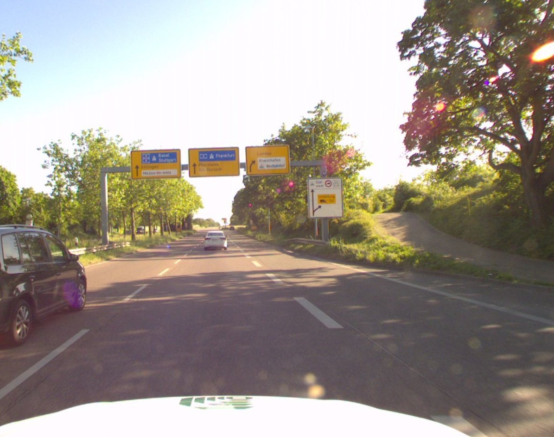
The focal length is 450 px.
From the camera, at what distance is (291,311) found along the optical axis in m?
8.52

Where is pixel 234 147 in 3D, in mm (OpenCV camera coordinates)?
(-3385, -5121, 33112)

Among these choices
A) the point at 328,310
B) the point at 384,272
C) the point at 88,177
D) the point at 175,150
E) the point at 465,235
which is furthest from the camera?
the point at 88,177

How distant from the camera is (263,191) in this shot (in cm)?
6309

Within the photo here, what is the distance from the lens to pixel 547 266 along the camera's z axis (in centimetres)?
1499

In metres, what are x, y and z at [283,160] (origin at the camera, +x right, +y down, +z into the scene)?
(0.17, -3.89, 31.24)

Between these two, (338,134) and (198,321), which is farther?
(338,134)

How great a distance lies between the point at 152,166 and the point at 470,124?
19.4 m

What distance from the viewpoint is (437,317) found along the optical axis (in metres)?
8.27

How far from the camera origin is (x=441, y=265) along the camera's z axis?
52.5ft

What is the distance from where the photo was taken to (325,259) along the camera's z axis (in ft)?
75.7

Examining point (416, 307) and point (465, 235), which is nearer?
point (416, 307)

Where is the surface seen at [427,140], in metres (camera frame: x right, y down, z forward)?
(5.66, -3.01, 18.79)

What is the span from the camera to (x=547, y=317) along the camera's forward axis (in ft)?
27.6

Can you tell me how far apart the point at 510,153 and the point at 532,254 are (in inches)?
258

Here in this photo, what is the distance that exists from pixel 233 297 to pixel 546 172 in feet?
45.2

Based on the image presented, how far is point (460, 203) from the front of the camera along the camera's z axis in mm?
25850

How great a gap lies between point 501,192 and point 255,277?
44.7 ft

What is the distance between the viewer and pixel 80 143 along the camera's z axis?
125 feet

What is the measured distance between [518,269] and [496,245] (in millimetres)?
4686

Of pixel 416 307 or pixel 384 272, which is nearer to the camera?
pixel 416 307

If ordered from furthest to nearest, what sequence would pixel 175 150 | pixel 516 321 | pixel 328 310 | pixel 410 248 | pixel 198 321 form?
pixel 175 150
pixel 410 248
pixel 328 310
pixel 516 321
pixel 198 321

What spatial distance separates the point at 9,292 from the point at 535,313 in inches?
343
